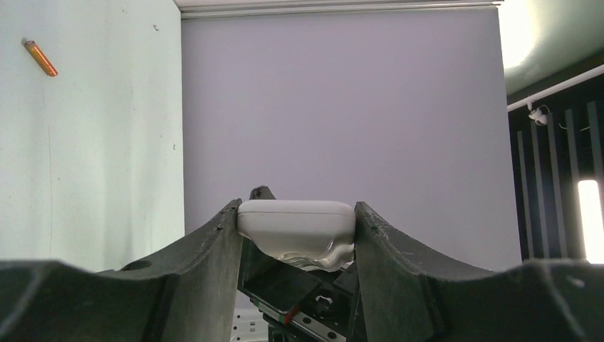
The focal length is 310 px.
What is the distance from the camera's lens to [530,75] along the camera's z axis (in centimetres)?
209.7

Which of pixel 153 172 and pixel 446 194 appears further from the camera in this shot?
pixel 446 194

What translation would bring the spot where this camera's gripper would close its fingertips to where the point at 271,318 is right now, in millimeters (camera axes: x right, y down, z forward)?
(-22, 85, 66)

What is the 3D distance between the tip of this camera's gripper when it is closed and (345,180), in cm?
73.0

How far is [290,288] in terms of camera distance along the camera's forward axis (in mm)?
233

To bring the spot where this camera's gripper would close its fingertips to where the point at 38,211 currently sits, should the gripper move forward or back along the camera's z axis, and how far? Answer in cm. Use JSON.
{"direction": "forward", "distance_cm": 21.1}

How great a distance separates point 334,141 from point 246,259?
2.255 ft

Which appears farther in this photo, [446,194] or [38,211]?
[446,194]

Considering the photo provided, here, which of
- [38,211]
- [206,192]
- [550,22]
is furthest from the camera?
[550,22]

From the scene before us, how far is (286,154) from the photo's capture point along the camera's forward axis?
87.3 cm

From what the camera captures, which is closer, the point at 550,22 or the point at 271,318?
the point at 271,318

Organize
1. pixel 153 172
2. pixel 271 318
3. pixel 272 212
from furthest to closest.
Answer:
pixel 153 172 → pixel 271 318 → pixel 272 212

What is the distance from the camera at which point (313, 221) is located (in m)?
0.131

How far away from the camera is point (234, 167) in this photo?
0.866 meters

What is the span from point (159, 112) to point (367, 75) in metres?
0.575

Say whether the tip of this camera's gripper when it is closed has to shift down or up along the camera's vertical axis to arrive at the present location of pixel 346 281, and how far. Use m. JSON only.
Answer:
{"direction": "down", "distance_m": 0.070}

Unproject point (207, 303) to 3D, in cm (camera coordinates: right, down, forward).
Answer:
(-2.8, 3.8, 8.8)

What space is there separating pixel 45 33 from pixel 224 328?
0.467 m

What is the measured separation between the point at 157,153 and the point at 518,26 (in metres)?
1.878

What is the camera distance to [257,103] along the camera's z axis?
88.3 cm

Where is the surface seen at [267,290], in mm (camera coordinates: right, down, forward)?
(-28, 89, 228)

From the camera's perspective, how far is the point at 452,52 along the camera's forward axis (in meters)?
0.911

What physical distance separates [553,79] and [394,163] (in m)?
1.979

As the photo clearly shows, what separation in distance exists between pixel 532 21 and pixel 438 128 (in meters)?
1.212

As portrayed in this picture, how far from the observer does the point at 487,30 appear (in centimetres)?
92.0

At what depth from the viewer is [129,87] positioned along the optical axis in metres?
0.567

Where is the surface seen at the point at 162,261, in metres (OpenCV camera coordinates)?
(-0.038, 0.024, 0.081)
